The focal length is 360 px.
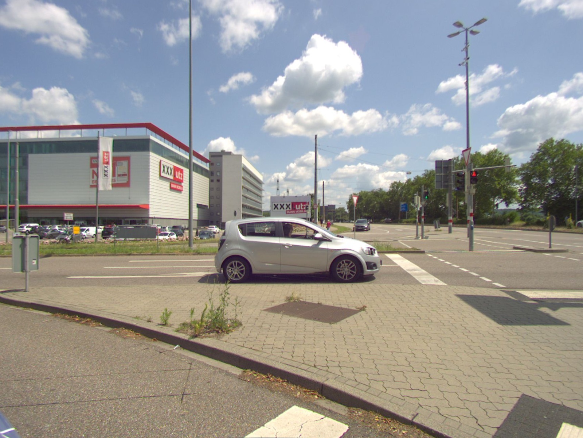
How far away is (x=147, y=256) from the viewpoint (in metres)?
14.9

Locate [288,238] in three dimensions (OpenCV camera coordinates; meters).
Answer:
(-0.07, 0.45, 8.68)

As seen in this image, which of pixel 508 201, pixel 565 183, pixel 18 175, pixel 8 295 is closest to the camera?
pixel 8 295

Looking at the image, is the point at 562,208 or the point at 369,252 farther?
the point at 562,208

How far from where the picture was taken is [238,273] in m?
8.26

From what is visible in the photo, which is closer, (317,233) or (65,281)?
(317,233)

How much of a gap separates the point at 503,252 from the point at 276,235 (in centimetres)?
1079

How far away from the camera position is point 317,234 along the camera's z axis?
9894 millimetres

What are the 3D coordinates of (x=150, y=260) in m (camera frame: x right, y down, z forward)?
(-5.51, 1.57, 13.81)

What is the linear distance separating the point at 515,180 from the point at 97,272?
8925 cm

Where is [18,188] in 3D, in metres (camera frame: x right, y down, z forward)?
(-26.90, -2.95, 33.94)

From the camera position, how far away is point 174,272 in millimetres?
10321

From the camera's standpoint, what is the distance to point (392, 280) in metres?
8.75

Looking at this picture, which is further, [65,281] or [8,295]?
[65,281]

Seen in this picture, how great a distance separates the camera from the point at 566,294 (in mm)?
7139

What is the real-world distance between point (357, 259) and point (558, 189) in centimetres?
6986

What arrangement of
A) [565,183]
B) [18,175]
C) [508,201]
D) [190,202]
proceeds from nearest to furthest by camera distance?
1. [190,202]
2. [18,175]
3. [565,183]
4. [508,201]

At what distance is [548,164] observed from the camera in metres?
65.7

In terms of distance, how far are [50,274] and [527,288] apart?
12366 millimetres

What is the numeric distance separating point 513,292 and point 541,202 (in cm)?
7373

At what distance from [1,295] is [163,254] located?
791cm

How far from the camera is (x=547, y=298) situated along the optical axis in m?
6.68

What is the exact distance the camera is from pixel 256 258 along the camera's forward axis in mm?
8264
